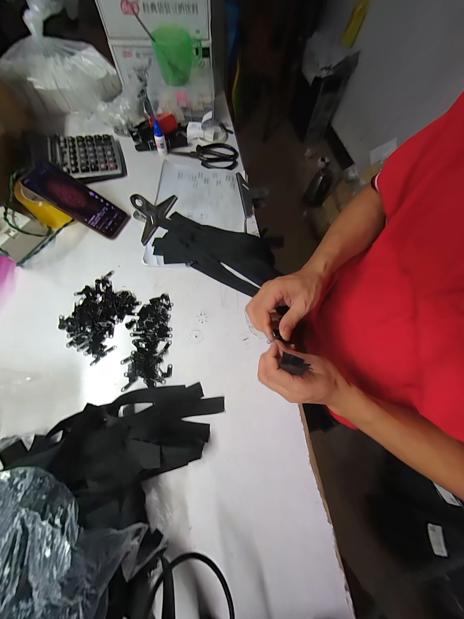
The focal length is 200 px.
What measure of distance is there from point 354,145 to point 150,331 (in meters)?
2.047

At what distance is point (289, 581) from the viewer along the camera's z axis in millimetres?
255

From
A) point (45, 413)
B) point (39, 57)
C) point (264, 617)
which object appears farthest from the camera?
point (39, 57)

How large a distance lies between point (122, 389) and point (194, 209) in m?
0.400

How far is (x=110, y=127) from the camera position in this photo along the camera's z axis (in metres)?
0.545

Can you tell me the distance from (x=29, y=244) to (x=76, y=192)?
5.43 inches

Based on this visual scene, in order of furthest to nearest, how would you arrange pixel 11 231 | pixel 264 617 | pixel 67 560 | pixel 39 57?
pixel 39 57
pixel 11 231
pixel 264 617
pixel 67 560

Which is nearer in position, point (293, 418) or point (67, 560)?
point (67, 560)

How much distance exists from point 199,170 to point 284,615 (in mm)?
799

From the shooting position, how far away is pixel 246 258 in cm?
40.4

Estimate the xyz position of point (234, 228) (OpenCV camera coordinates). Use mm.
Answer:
(6, -184, 444)

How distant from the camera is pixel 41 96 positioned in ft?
1.690

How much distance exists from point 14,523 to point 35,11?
100.0cm

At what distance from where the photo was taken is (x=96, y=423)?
11.14 inches

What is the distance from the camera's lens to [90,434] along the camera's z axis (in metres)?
0.274

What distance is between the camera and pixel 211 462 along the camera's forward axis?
0.295 metres

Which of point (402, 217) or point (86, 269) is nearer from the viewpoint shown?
point (402, 217)

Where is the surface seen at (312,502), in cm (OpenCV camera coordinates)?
(11.7, 27.9, 28.3)

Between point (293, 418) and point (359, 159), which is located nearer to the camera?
point (293, 418)

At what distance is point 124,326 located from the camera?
36.1 cm

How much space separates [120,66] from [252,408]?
3.105ft

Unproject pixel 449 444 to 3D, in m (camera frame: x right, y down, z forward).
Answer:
(0.279, 0.173, 0.251)

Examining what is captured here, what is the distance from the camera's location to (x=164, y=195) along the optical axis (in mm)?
458
